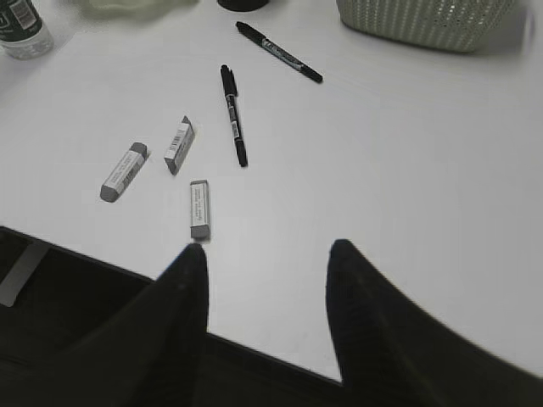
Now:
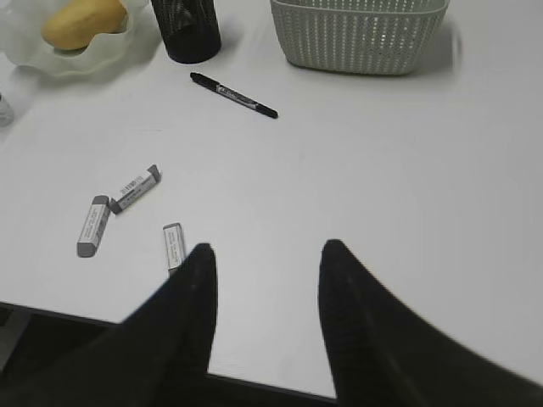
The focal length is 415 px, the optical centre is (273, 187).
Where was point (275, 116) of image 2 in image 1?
[319, 80]
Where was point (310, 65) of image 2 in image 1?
[366, 29]
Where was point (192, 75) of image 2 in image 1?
[238, 24]
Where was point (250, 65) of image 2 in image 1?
[301, 21]
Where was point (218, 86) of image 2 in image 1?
[264, 40]
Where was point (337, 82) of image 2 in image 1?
[391, 52]
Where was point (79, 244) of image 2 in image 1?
[103, 188]
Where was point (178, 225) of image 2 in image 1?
[206, 182]
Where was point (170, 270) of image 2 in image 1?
[191, 228]
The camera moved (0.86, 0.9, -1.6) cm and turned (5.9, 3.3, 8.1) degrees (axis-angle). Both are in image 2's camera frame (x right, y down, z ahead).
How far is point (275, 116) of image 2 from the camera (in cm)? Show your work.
Same point in image 1: (319, 80)
Lens distortion: small
Corrected for the turn = (319, 80) rotated by (-5.9, -3.3, -8.1) degrees = (282, 121)
Parallax in x = 282 - 275 = 7 px, too small to triangulate
Depth by eye ≈ 48.0 cm
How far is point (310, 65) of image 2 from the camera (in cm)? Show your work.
Same point in image 1: (366, 29)
Lens distortion: small
Corrected for the turn = (366, 29) rotated by (-5.9, -3.3, -8.1) degrees = (319, 68)
Parallax in x = 319 - 310 = 9 px, too small to triangulate
Depth by eye ≈ 52.3 cm
